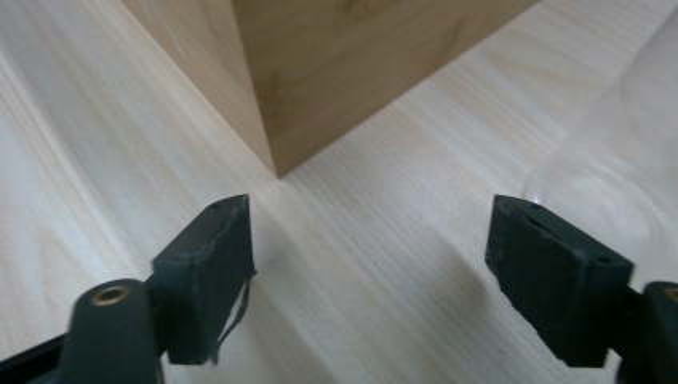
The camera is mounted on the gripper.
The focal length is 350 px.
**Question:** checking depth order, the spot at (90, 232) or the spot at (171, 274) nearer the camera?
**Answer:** The spot at (171, 274).

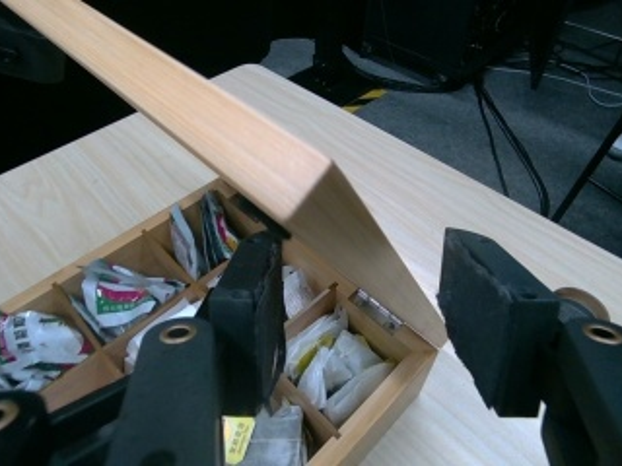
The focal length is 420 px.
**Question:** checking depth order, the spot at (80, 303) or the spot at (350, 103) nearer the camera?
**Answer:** The spot at (80, 303).

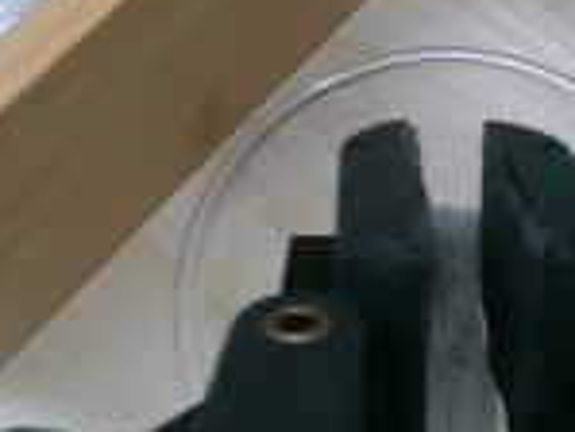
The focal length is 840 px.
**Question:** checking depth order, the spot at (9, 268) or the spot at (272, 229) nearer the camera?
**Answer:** The spot at (9, 268).

